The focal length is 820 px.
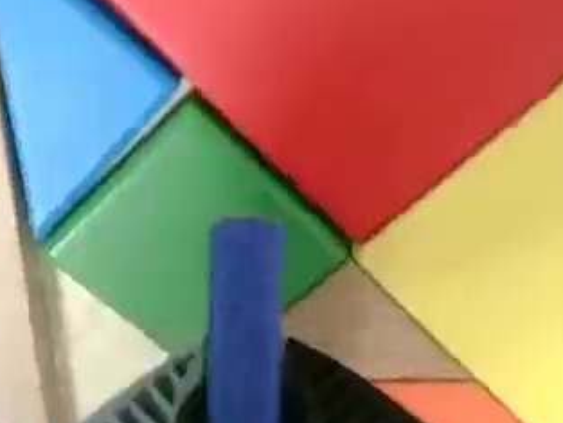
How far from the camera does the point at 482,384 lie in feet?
0.466

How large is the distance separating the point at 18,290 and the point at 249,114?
48 mm

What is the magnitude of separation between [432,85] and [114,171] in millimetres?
49

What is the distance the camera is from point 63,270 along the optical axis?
13.0 cm

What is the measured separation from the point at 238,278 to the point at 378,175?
0.032m

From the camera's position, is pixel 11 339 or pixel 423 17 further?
pixel 11 339

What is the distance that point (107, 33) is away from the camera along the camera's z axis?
0.375 ft

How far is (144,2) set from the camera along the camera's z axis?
113mm

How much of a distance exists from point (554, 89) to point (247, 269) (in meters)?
0.052

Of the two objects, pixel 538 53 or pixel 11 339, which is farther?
pixel 11 339

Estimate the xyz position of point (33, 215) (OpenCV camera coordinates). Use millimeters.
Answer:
(-38, 1, 127)

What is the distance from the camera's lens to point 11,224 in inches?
5.00

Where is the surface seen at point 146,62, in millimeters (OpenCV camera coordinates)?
(-19, -21, 116)

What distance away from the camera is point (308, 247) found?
5.00 inches

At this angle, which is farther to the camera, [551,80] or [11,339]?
[11,339]

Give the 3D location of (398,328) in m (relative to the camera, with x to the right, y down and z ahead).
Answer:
(0.020, 0.020, 0.137)

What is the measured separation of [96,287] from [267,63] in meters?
0.046

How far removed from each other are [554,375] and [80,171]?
8.7cm

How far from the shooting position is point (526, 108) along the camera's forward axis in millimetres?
118

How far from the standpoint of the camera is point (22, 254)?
13.0 cm

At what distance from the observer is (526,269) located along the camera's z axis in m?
0.131
